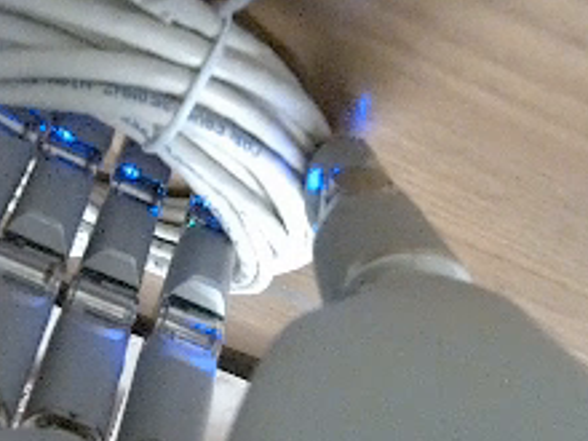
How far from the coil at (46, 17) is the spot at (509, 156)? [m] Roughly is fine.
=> 0.10
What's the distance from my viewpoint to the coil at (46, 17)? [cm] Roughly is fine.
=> 11
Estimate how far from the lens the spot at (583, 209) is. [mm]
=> 161
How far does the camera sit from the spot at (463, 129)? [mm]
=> 144
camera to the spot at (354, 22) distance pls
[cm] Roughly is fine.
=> 12
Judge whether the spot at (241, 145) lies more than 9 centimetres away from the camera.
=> Yes
